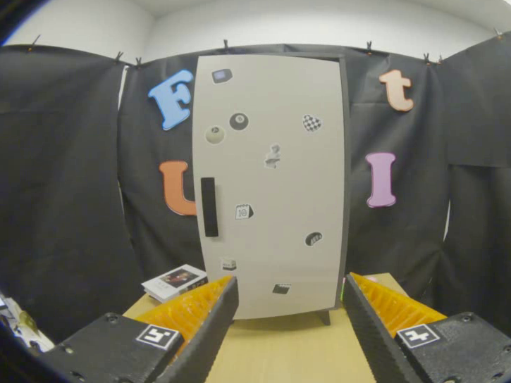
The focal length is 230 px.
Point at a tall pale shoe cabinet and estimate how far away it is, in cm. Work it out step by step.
Pixel: (272, 187)
Edge pixels: (194, 187), (344, 185)
Span in the image = √((344 − 194)² + (187 − 185)²) = 150 px
Physical span ≈ 36.1 cm
Distance = focal length × physical span ÷ span in the image = 230 × 36.1 ÷ 150 = 55.4 cm
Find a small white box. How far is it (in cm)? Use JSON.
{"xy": [175, 281], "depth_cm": 74.3}
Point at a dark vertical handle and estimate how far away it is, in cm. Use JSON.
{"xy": [209, 208], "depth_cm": 50.7}
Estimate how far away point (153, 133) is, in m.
1.02
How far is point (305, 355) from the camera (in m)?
0.49
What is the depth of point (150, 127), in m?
1.01
